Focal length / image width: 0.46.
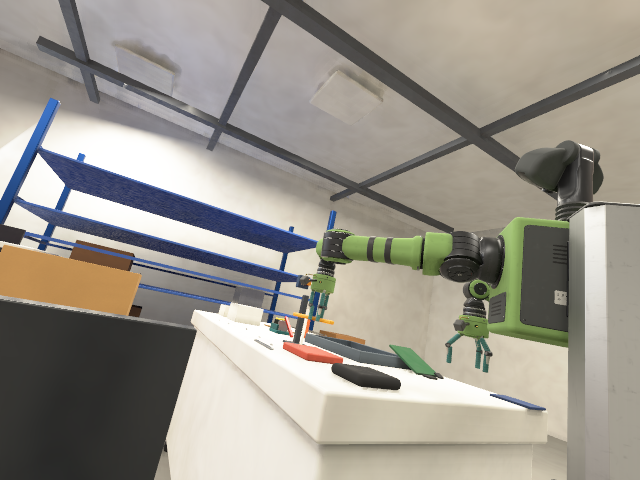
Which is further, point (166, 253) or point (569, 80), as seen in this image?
point (166, 253)

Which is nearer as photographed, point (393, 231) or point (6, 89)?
point (6, 89)

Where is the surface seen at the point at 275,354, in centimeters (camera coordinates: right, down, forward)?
(-13.9, 35.7, 96.0)

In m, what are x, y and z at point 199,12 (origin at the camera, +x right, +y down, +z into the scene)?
(-1.164, -2.198, 2.974)

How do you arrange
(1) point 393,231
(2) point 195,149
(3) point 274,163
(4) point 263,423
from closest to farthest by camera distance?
(4) point 263,423, (2) point 195,149, (3) point 274,163, (1) point 393,231

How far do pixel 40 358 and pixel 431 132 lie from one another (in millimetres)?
4353

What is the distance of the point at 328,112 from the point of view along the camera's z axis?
378.8 centimetres

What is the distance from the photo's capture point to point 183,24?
314.8cm

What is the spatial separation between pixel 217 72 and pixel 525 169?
3.940 m

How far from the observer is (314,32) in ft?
8.183

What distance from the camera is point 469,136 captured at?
3333 millimetres

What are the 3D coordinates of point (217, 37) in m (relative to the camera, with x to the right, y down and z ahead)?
(-1.072, -2.117, 3.219)

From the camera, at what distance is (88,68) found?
3542 mm

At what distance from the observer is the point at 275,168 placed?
5.895 meters

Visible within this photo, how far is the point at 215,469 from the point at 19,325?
44.08 inches

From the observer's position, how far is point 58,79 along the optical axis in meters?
4.394

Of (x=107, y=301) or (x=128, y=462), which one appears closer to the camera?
(x=128, y=462)

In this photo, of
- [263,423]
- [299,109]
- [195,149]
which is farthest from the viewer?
[195,149]

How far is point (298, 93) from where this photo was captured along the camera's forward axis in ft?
12.437

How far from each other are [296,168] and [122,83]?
2896 mm

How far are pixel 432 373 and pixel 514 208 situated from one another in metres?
5.391

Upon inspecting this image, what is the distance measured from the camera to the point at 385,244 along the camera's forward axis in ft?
2.443

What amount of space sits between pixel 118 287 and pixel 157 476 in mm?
1125
